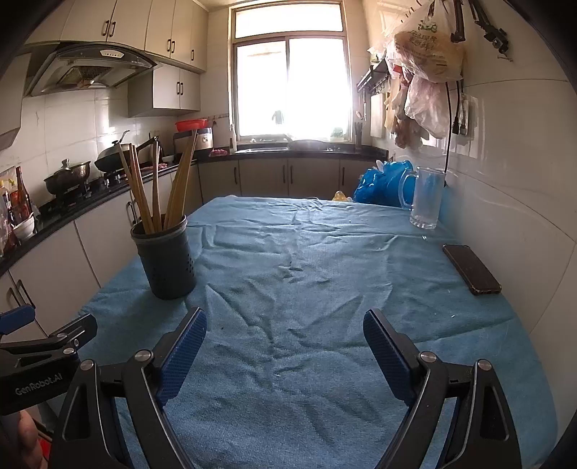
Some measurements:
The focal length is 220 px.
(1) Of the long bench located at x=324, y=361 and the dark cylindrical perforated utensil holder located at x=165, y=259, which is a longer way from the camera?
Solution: dark cylindrical perforated utensil holder
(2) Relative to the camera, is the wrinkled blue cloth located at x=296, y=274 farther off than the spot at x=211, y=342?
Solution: yes
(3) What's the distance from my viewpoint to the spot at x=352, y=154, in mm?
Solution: 1396
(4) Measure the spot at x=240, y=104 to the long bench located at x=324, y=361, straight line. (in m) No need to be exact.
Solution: 2.39
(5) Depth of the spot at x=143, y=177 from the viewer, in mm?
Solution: 1039
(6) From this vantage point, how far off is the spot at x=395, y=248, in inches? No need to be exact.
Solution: 16
